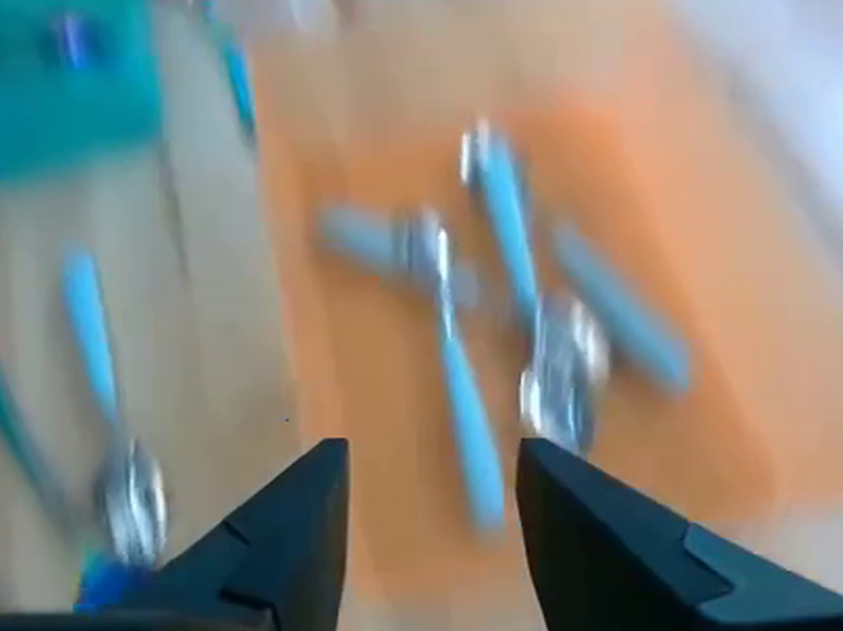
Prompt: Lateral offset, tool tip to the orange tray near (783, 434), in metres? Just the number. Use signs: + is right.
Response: +0.151

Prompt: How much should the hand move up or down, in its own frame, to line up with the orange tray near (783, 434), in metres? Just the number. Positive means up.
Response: -0.069

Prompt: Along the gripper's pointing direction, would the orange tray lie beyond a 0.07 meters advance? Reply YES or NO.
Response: YES

